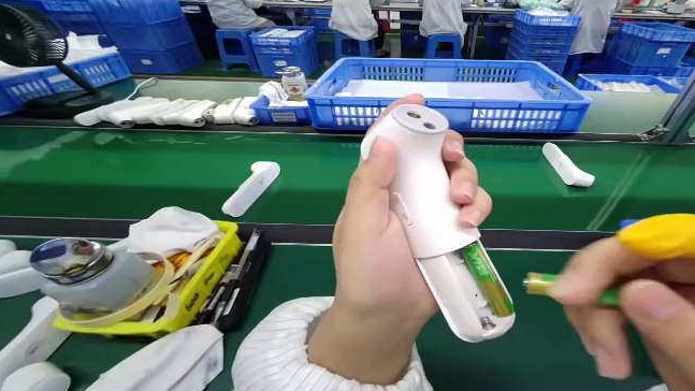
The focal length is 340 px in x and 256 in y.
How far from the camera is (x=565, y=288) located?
0.111m

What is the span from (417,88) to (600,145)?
55.3cm

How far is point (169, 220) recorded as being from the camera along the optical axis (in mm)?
442

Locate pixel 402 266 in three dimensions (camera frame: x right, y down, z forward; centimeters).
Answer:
(2.5, 4.0, 15.3)

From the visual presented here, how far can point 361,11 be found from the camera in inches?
108.77

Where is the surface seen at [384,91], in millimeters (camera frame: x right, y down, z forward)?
(112, -424, 989)

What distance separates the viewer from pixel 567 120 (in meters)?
0.615

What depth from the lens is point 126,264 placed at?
380 millimetres

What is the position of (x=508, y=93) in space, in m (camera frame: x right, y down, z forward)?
(0.488, -0.407, 0.900)

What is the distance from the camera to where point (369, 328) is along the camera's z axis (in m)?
0.163

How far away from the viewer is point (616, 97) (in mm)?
1343

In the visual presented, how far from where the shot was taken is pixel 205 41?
3.642 m

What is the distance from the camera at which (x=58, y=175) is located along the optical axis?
3.637 ft

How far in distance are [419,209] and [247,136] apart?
2.523 feet

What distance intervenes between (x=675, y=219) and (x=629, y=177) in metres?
0.849
